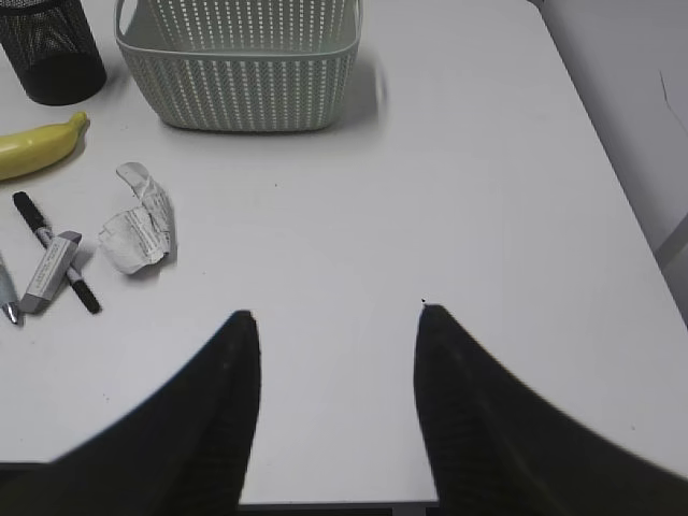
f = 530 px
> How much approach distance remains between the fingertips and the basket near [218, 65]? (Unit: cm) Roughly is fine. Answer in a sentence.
The remaining forward travel before the fingers are even with the basket near [218, 65] is 34 cm.
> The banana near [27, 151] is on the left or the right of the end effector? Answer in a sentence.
The side of the gripper that the banana near [27, 151] is on is the left.
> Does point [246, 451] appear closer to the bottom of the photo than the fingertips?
Yes.
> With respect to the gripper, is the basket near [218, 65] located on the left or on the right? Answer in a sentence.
In this image, the basket near [218, 65] sits on the gripper's left.
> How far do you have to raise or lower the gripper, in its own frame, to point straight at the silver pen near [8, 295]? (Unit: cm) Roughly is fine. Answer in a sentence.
For the arm to point straight at the silver pen near [8, 295], its up/down shift in the gripper frame is 11 cm down.
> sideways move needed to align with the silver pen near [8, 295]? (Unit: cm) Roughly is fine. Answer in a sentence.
The lateral offset of the silver pen near [8, 295] from the gripper fingertips is 23 cm to the left.
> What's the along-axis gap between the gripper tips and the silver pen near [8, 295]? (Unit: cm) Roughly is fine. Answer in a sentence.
Along the tool axis, the silver pen near [8, 295] sits beyond the tool tip by 22 cm.
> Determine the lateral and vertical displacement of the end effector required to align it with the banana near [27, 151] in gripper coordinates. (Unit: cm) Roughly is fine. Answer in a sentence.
To center the banana near [27, 151] on the tool axis, the gripper moves 25 cm to the left and 4 cm down.
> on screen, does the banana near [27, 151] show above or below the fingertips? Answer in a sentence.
The banana near [27, 151] appears above the fingertips in the 2D image.
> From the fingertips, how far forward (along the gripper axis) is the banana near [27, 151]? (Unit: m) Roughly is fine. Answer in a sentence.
The along-axis distance from the fingertips to the banana near [27, 151] works out to 0.33 m.
